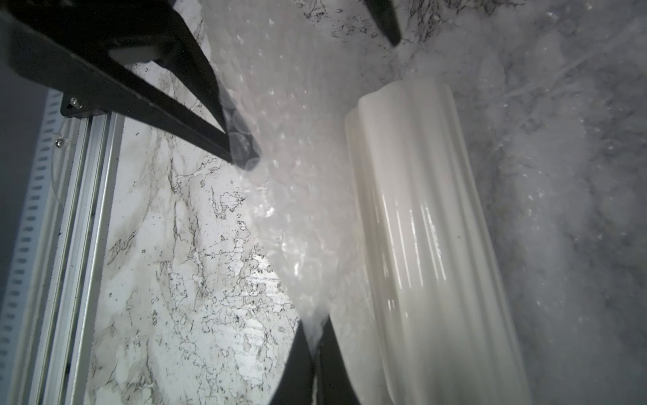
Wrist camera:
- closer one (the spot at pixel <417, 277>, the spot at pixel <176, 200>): The spot at pixel <417, 277>.
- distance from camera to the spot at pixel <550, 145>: 14.1 centimetres.
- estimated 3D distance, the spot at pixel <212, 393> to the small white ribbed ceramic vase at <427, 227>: 19.0 centimetres.
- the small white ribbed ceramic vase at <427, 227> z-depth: 10.3 centimetres.
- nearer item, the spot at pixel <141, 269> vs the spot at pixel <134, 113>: The spot at pixel <134, 113>.
